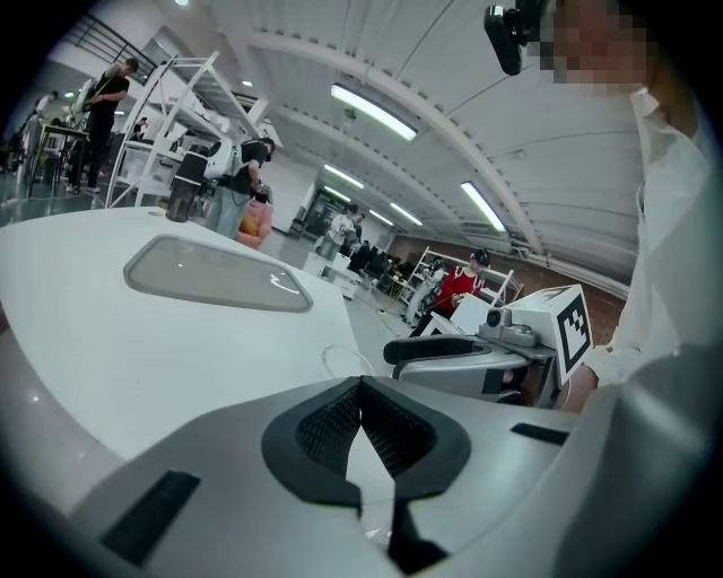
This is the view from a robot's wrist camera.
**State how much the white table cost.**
The photo can't show what the white table cost, so I can't tell.

**In the actual world, the point at (346,359) is how far from the spot at (311,234) in cm? Just the number.**
525

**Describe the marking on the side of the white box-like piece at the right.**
A black-and-white square fiducial marker

**Depth-wise, how much farther is the spot at (290,213) than the spot at (346,139) in cm? Just the number.**
203

**How far back from the lens is the spot at (288,323) in cm? Just the number.**
29

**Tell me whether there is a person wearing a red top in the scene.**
Yes, someone in the background is wearing a red top.

**Please report the distance between the lens and the point at (346,359). [cm] Just the number.**
29

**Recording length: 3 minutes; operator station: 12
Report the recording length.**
The recording length is 3 minutes.

